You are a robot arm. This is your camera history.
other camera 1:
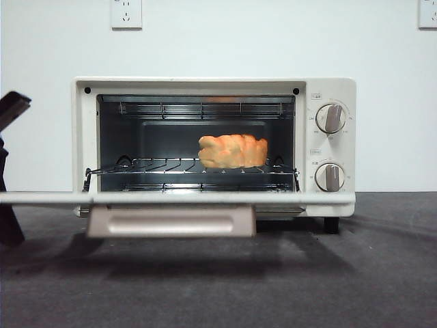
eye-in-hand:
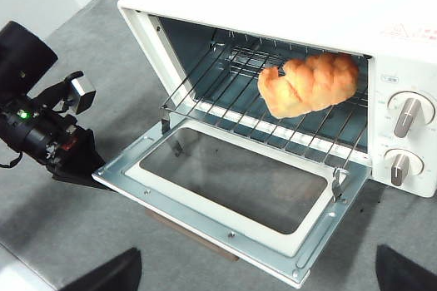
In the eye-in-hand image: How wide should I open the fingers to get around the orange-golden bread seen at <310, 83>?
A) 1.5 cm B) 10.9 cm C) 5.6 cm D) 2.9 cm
C) 5.6 cm
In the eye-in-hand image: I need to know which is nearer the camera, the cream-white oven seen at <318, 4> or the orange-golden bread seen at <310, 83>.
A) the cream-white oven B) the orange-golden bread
A) the cream-white oven
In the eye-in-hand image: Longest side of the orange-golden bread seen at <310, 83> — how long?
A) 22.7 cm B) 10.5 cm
B) 10.5 cm
